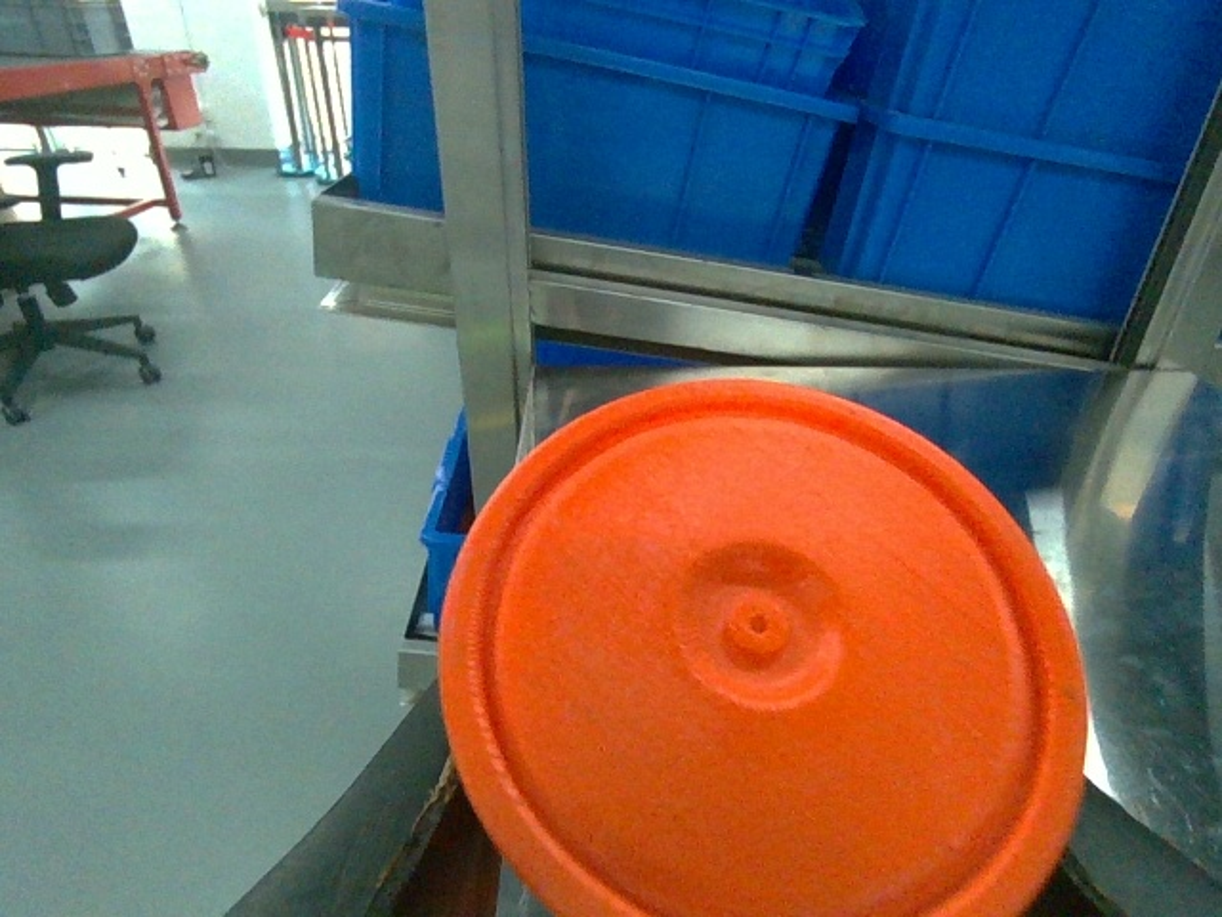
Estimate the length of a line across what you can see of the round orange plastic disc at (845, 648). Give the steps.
Actual size ≈ 5.4 cm
Endpoints: (442, 648), (1075, 648)
Size in the image = 1075 - 442 = 633 px
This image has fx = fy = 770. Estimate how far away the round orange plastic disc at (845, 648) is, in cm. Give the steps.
Depth = focal length * actual size / size in the image = 770 * 5.4 / 633 = 6.6 cm
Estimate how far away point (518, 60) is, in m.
0.563
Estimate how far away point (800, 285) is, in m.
0.709
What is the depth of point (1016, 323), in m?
0.734
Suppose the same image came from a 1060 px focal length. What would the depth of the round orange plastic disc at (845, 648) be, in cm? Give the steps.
Depth = focal length * actual size / size in the image = 1060 * 5.4 / 633 = 9.0 cm
